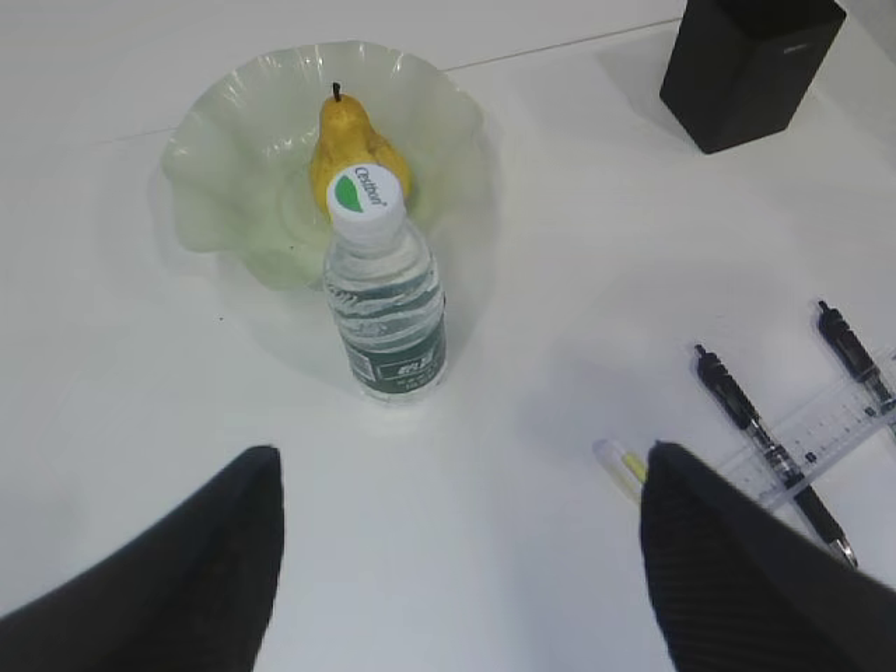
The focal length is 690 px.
**Question:** Estimate where the pear is relative to the camera in 3D, returning x, y, z in mm with axes x right, y down, z forward.
**Answer:** [-63, -110, 441]

**Question:** What would the coordinates of the bottle be in the camera's reference frame (x right, y down, z forward), in mm?
**Answer:** [-31, -18, 314]

